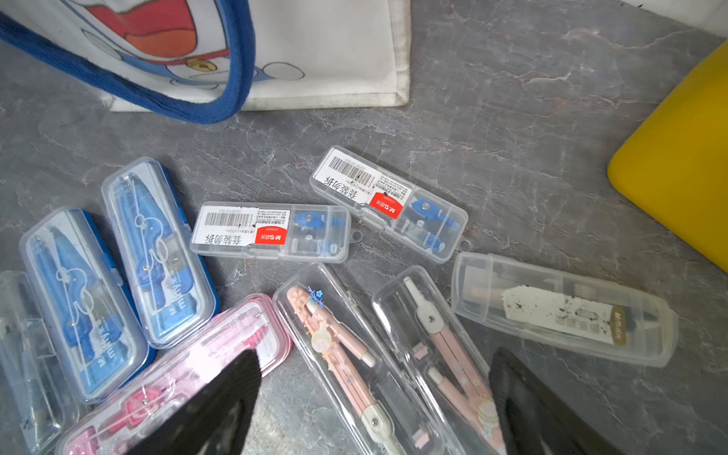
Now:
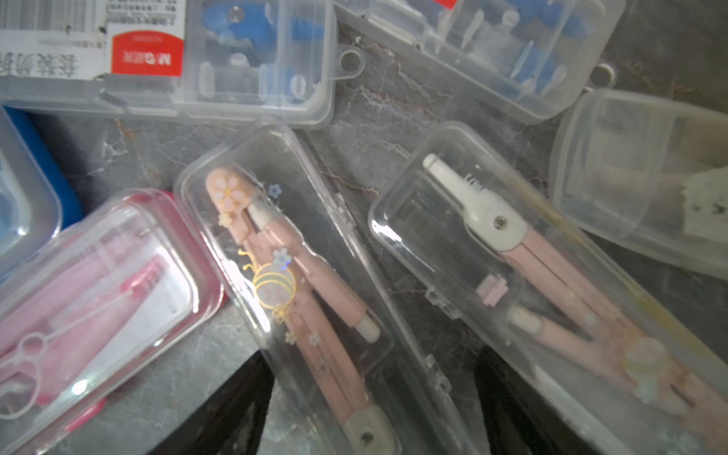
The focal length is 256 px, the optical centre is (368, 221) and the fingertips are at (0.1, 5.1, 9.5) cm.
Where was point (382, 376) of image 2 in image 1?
[378, 386]
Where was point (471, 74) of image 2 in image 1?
[406, 243]
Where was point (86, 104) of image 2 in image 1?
[239, 255]
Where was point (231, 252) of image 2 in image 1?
[300, 326]
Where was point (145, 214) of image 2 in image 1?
[258, 306]
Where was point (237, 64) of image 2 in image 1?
[308, 239]
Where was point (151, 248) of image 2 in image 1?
[260, 323]
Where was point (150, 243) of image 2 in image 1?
[260, 320]
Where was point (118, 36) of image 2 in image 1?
[259, 228]
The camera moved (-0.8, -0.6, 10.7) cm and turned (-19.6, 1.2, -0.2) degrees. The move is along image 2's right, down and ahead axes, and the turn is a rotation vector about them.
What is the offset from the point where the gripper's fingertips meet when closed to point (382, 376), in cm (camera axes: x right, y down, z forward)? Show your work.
Match in image 1: (378, 386)
Lens distortion: small, but non-square pixels can throw off triangulation
Depth ≈ 9.5 cm
Right of the camera ≈ 0.5 cm
Down from the camera ≈ 5.4 cm
Offset = (right, down, depth) - fingertips = (0.5, 5.4, 9.5) - (0.1, 5.1, 9.5) = (0.4, 0.3, 0.0) cm
If I closed now, would that point be between the fingertips? yes
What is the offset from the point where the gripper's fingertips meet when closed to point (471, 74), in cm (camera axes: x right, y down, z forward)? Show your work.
Match in image 1: (406, 243)
Lens distortion: small, but non-square pixels can throw off triangulation
Depth ≈ 8.8 cm
Right of the camera ≈ 3.5 cm
Down from the camera ≈ -4.7 cm
Offset = (right, down, depth) - fingertips = (3.5, -4.7, 8.8) - (0.1, 5.1, 9.5) = (3.4, -9.8, -0.7) cm
If I closed now, would that point be between the fingertips? no
